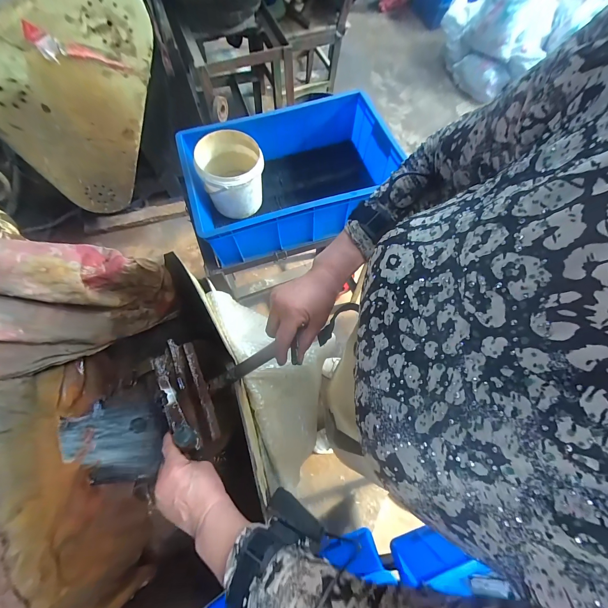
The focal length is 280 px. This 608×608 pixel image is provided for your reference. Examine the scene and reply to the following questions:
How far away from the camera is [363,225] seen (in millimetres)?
358

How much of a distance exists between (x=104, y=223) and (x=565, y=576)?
1.84m

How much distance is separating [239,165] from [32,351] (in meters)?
0.63

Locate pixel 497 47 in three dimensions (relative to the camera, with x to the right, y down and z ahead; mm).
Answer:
(1359, -1803, 1939)

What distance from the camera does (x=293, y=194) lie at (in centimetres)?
85.2

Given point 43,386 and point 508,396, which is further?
point 43,386

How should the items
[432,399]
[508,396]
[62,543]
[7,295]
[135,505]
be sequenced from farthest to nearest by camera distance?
[135,505] > [7,295] > [62,543] > [432,399] > [508,396]

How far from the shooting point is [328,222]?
695 mm

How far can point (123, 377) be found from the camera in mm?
559

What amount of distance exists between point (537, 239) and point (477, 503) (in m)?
0.15

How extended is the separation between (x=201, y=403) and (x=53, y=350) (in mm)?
226

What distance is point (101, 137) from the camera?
3.421ft

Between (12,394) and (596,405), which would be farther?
(12,394)

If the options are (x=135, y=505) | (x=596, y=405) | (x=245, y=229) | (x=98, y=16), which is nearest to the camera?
(x=596, y=405)

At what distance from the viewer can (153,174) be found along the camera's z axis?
140.4 cm

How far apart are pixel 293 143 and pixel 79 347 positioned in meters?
0.78

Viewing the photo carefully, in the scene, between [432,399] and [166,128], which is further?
[166,128]

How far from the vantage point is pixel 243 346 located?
0.54m

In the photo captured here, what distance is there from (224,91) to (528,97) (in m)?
2.04

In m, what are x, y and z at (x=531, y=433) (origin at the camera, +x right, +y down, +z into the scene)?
(0.109, 0.062, 0.133)

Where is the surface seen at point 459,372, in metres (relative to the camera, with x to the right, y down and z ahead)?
(0.094, 0.042, 0.167)

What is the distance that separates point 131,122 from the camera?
3.419ft

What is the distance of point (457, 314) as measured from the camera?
17.9 cm
